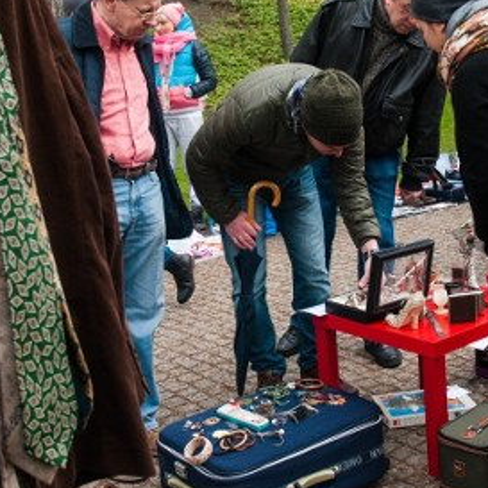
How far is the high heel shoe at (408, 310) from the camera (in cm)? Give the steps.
Opposite edges: (390, 326), (427, 297)
Actual size parallel to the image plane: about 18.9 cm
Size in pixels = sqrt((427 - 390)^2 + (326 - 297)^2) = 47 px
Focal length: about 980 px
Distance from the camera = focal length * actual size / size in pixels = 980 * 18.9 / 47 = 394.1 cm
